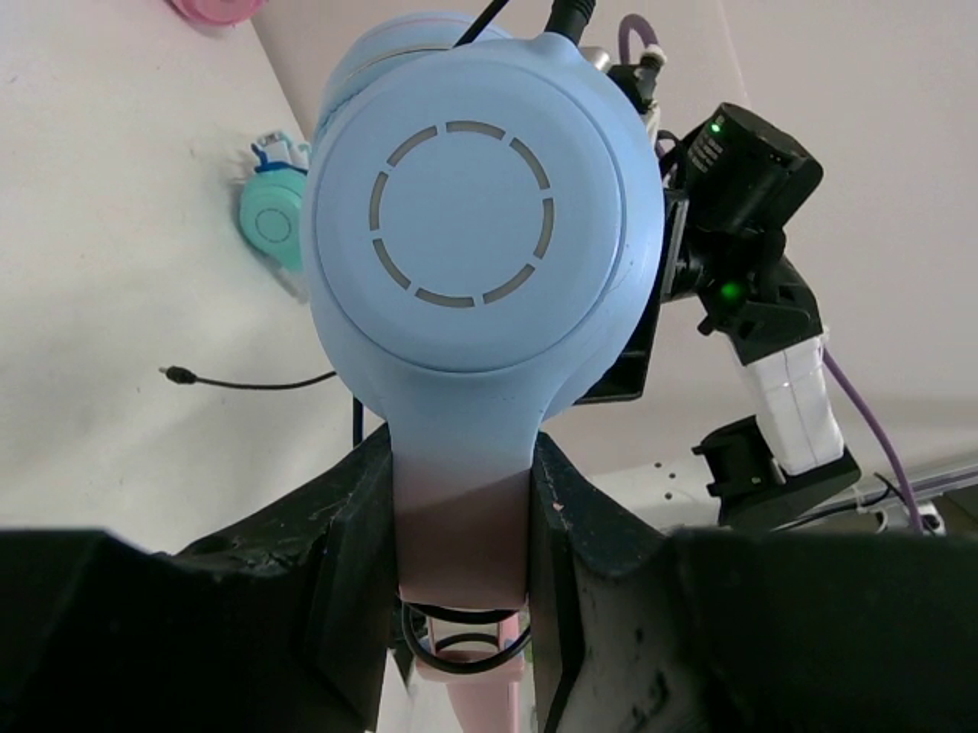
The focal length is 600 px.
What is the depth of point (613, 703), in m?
0.060
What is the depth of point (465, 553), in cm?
12.3
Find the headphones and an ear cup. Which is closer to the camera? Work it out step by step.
Headphones: at (483, 217), depth ≈ 10.7 cm
Ear cup: at (413, 37), depth ≈ 13.4 cm
Compare the depths: 10.7 < 13.4
Answer: headphones
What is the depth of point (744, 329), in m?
0.390
